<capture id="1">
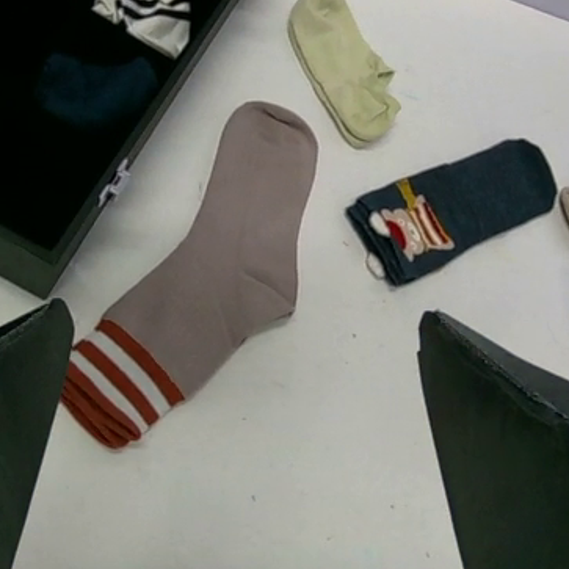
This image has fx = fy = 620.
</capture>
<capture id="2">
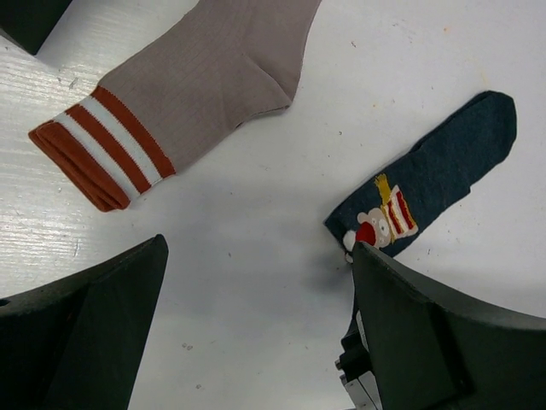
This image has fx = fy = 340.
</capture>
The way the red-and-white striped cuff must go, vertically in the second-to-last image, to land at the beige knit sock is up.
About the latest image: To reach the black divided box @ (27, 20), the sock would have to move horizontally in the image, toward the left.
